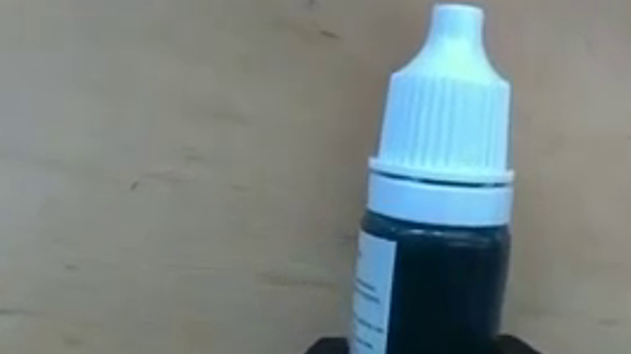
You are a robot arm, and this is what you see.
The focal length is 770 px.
The white cap located at x=439, y=167 needs to end up where the small bottle located at x=435, y=237 is; how far left/right, up/down and forward/back should it go by the camera's axes?
Left: 0.1 cm; down: 0.8 cm; forward: 0.0 cm
width of the white cap located at x=439, y=167 more than 3 cm? Return a boolean.
False
